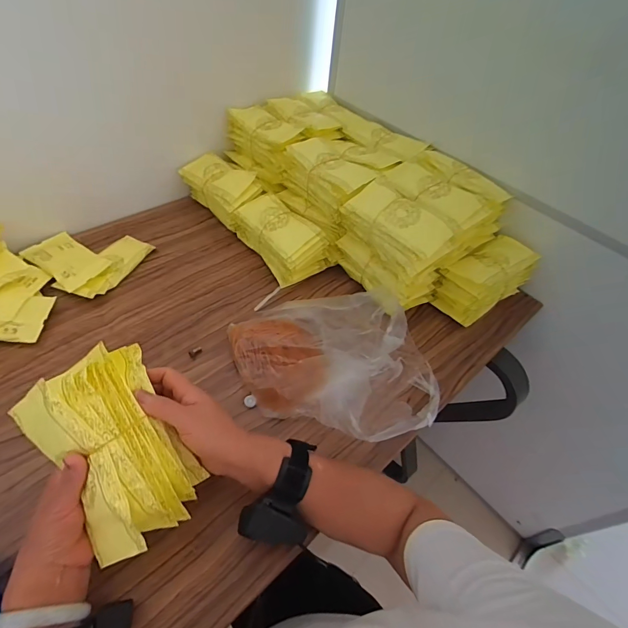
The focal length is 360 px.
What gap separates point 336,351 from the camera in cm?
54.4

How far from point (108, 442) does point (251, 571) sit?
213mm

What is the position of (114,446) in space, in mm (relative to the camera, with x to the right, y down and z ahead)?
(-179, 118, 323)

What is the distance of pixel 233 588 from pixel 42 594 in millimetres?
173

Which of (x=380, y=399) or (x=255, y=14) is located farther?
(x=255, y=14)

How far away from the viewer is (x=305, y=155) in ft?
2.173

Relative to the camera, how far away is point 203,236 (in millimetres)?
750

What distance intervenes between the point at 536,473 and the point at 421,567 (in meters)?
0.937

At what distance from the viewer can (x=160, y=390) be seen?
1.332ft

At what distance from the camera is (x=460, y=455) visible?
124.0 centimetres

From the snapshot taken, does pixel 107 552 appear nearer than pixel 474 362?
Yes

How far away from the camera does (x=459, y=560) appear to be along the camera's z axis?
0.348m

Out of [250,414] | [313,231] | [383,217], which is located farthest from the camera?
[313,231]

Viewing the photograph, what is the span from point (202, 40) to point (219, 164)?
27.8 centimetres

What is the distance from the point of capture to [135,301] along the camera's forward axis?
0.619m

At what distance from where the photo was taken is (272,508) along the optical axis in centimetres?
37.2

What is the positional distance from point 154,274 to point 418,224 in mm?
475

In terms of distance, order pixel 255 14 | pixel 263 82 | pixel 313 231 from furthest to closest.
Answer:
1. pixel 263 82
2. pixel 255 14
3. pixel 313 231

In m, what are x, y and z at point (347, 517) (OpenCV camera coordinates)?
(0.036, 0.220, 0.390)

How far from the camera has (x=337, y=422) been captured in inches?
17.50

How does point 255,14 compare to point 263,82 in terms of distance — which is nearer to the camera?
point 255,14

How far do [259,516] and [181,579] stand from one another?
0.119 meters

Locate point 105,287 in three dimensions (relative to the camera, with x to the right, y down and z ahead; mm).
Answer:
(-357, -46, 617)
